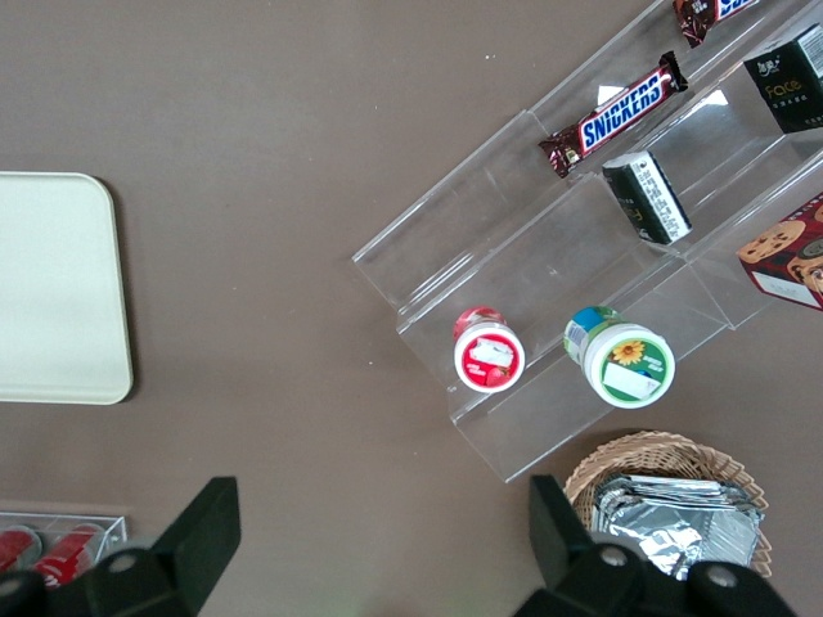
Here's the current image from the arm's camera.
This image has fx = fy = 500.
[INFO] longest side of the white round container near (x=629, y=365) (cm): 8.8
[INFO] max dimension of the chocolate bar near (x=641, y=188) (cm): 7.9
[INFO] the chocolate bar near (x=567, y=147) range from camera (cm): 47.0
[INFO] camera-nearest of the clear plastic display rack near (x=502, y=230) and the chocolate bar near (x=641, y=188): chocolate bar
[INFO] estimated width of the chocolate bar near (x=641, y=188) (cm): 4.0
